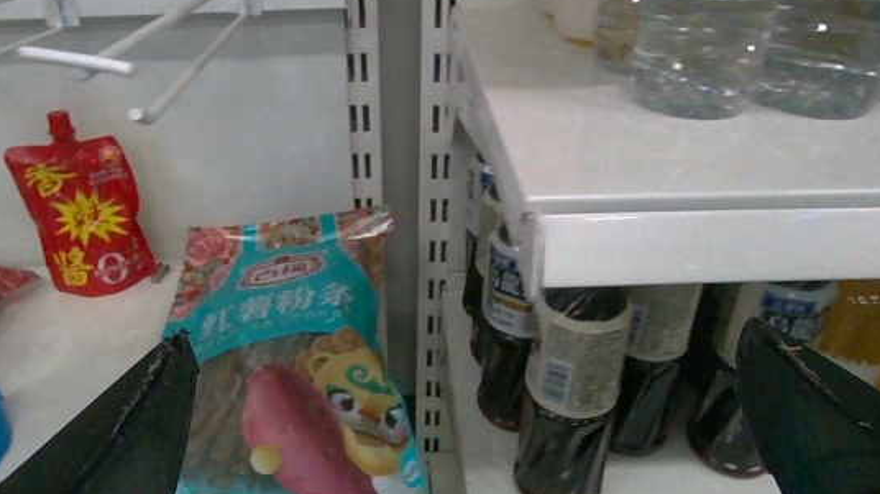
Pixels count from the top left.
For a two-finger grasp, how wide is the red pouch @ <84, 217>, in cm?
9.3
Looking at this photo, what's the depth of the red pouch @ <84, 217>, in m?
0.585
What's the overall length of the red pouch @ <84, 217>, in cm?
17.3
